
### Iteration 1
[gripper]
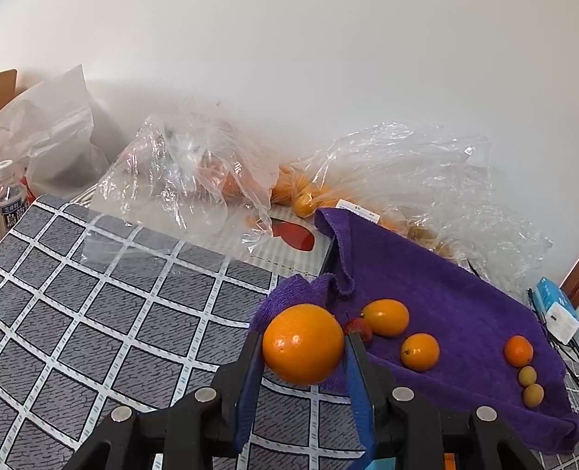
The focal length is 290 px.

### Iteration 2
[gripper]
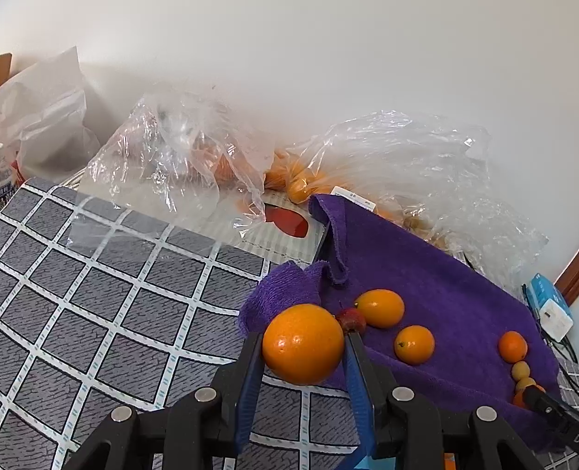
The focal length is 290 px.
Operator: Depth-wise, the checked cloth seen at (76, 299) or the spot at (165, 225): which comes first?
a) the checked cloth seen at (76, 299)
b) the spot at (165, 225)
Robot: a
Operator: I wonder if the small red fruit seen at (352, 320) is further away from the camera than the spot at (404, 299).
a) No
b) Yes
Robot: a
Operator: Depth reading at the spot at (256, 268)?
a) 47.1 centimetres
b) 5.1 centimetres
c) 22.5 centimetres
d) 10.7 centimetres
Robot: c
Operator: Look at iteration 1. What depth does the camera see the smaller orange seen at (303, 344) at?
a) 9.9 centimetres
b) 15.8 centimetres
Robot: a
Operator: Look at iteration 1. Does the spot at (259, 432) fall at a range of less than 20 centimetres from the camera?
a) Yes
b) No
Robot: a
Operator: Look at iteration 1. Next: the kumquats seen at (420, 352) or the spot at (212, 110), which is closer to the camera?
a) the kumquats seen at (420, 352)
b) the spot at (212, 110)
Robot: a
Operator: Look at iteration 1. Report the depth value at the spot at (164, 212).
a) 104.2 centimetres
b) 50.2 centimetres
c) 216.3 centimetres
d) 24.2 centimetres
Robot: d
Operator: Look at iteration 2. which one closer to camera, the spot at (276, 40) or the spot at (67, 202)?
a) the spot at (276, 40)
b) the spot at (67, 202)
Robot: b
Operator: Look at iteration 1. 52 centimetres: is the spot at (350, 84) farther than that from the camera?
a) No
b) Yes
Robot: a
